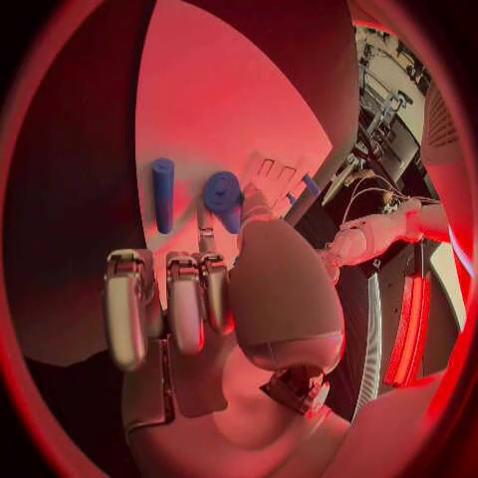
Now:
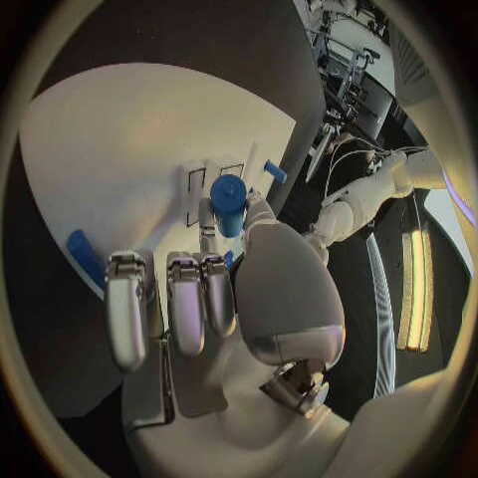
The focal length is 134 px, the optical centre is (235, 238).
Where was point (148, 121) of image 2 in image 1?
[252, 103]
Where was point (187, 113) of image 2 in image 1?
[275, 112]
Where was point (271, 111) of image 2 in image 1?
[320, 133]
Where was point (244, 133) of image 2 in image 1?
[299, 145]
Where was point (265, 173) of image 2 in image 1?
[301, 184]
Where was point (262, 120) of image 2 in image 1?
[312, 139]
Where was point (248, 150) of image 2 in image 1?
[297, 160]
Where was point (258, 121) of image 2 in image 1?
[310, 139]
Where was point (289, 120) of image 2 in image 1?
[328, 145]
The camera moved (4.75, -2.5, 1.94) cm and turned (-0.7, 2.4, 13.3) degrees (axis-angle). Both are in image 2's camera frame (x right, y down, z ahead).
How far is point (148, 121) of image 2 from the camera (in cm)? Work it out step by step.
Match in image 1: (252, 103)
Lens distortion: too large to triangulate
Estimated depth ≈ 6.5 cm
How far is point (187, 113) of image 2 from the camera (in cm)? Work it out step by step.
Match in image 1: (275, 112)
Lens distortion: too large to triangulate
Estimated depth ≈ 8.3 cm
